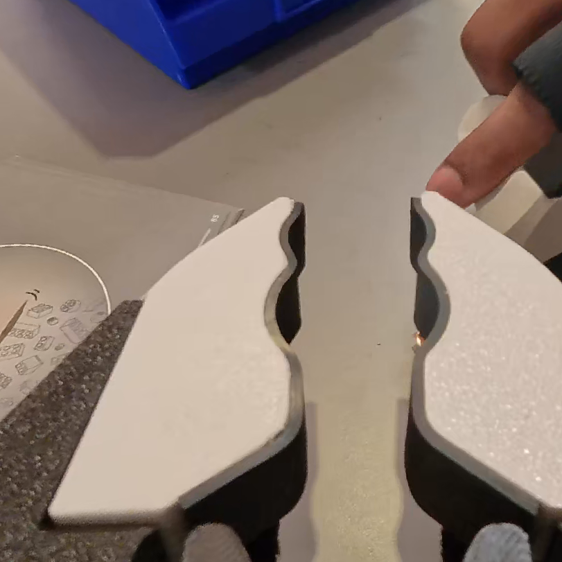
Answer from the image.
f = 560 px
1. Estimate the real-world distance between the grey table at (56, 97) and point (55, 2). A rough figure will do.
0.11 meters
2. How far is the grey table at (56, 97) from where the picture was taken? A rough figure will do.
0.33 meters
3. Measure how far point (156, 231) and point (39, 355) are from each other. A rough figure will do.
0.07 meters
4. Roughly how much farther back than point (181, 425) is point (39, 355)? A rough figure will do.
0.14 meters
5. what is distance of point (253, 438) to the camera
A rough figure will do.
0.07 meters
